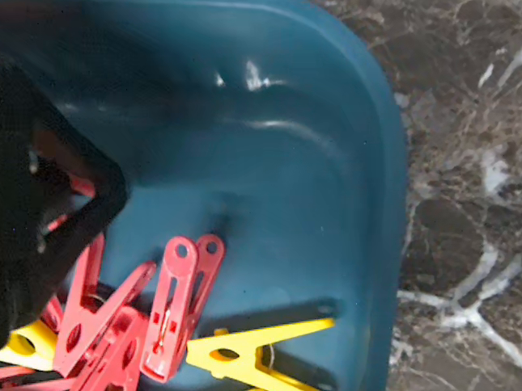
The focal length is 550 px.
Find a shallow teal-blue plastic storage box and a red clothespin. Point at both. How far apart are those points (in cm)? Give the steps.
Shallow teal-blue plastic storage box: pixel (222, 86), depth ≈ 20.5 cm
Red clothespin: pixel (190, 265), depth ≈ 19.7 cm
Gap in the image plane ≈ 6.4 cm
Depth gap = 20.5 − 19.7 = 0.8 cm
Distance = √(gap in the image plane² + depth gap²) = √(6.4² + 0.8²) = 6.4 cm
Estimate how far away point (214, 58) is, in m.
0.187
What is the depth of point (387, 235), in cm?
14.2
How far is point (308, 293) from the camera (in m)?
0.210
